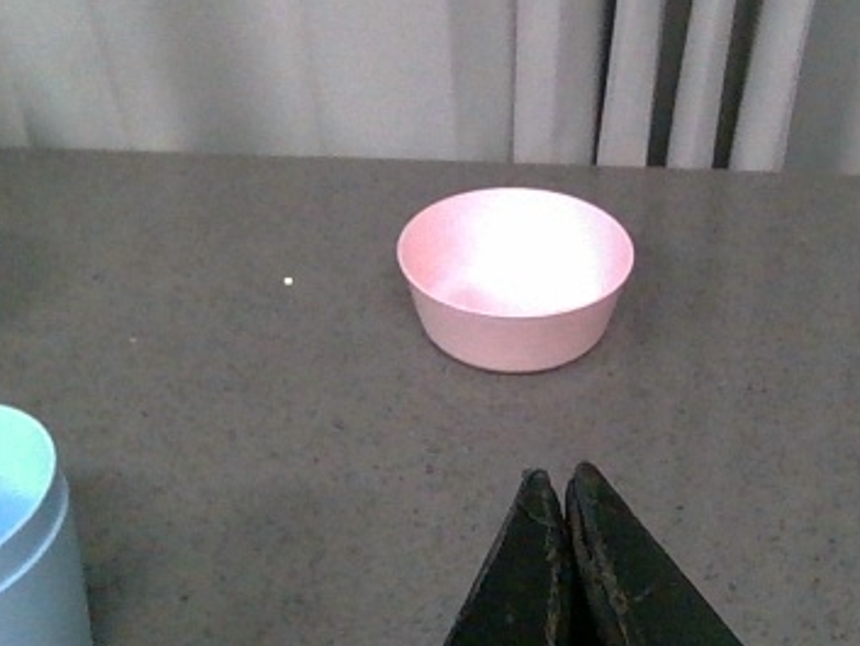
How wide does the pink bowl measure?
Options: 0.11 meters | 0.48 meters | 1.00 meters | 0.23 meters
0.11 meters
